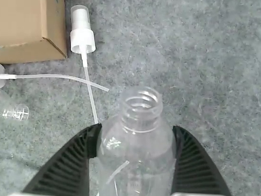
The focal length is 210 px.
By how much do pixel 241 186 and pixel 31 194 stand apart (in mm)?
197

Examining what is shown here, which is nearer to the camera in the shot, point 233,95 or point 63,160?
point 63,160

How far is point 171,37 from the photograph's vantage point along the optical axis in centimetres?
22.4

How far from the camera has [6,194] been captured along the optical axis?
0.205 m

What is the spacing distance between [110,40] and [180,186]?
17.6 centimetres

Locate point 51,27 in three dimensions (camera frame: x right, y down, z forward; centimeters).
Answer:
(-6.7, -5.9, 18.2)

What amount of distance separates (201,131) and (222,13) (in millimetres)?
127

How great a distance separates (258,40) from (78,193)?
23.0 cm

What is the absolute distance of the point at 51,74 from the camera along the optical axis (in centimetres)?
22.6

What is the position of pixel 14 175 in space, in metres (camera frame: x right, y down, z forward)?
(-0.112, 0.075, 0.208)

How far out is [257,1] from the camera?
0.230 m

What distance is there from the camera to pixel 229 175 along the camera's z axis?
0.206 meters

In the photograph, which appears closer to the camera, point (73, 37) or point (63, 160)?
point (63, 160)

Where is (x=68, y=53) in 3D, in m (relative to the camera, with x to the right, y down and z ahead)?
(-0.065, -0.048, 0.228)

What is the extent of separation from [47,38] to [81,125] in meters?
0.089

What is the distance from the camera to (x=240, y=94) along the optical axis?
21.7 centimetres

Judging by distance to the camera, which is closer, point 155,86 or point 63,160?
point 63,160

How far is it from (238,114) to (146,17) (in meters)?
0.139

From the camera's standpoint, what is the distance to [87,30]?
0.213 m

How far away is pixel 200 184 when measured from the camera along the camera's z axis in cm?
8.6

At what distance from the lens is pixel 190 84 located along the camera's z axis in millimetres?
219
